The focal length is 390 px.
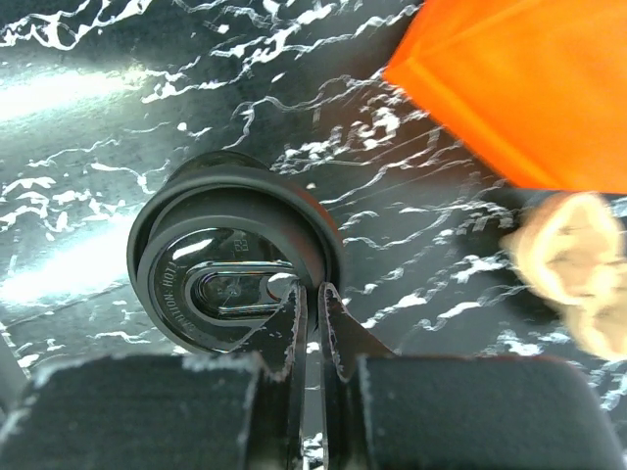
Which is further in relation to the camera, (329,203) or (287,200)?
(329,203)

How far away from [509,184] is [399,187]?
5.60 inches

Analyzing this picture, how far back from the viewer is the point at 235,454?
43 millimetres

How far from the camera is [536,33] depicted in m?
0.218

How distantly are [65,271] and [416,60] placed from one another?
0.345m

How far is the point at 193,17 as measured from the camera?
318 millimetres

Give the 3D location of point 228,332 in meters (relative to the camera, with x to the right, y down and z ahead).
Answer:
(-0.035, 0.037, 0.151)

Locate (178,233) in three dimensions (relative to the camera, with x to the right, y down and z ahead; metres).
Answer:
(-0.045, -0.002, 0.125)

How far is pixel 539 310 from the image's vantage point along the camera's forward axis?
481 mm

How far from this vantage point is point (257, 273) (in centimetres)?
13.6

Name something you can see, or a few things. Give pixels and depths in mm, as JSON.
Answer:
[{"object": "takeout coffee", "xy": [233, 266], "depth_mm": 134}]

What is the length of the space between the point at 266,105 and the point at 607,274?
399 mm

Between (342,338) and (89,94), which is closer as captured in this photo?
(342,338)

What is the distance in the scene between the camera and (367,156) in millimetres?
382

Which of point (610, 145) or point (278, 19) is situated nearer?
point (610, 145)

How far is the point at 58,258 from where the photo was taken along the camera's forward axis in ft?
1.044

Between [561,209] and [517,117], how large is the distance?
0.420ft

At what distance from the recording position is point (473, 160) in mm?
418
